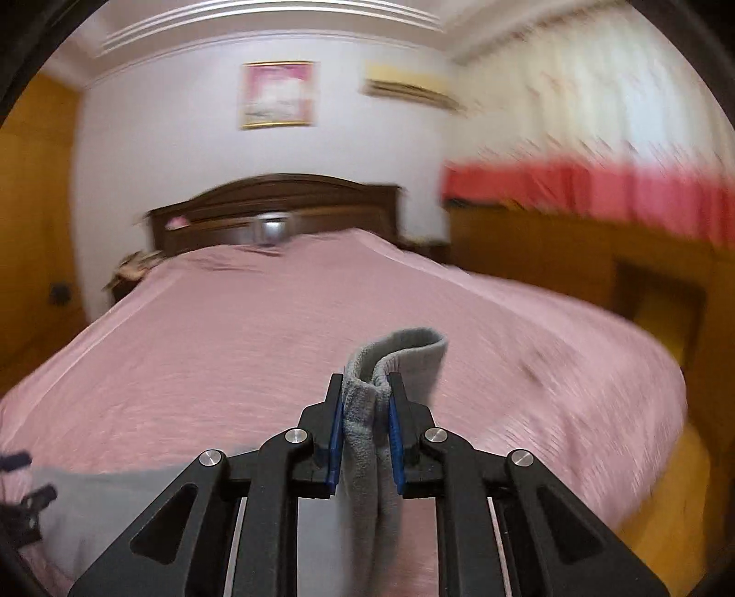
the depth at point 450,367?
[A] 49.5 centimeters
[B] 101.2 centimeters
A
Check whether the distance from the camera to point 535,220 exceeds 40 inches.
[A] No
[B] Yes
B
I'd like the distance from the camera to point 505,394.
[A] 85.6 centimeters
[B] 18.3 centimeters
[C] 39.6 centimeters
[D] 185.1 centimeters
C
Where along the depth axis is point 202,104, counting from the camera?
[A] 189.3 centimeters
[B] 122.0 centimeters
A
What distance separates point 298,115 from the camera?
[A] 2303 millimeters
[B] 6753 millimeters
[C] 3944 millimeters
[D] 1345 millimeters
A
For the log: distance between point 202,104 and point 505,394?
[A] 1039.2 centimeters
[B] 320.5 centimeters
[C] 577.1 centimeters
B
